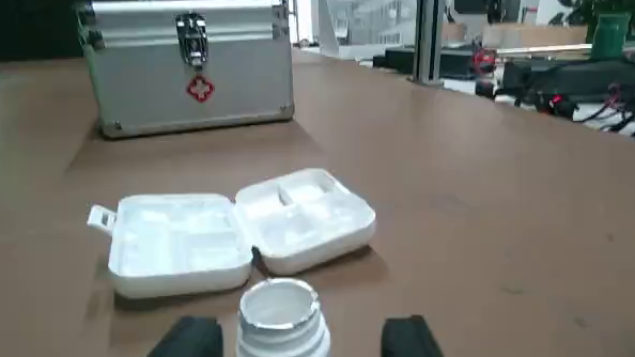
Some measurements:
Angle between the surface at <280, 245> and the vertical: 84 deg
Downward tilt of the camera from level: 22 deg
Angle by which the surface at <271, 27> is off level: 87 deg
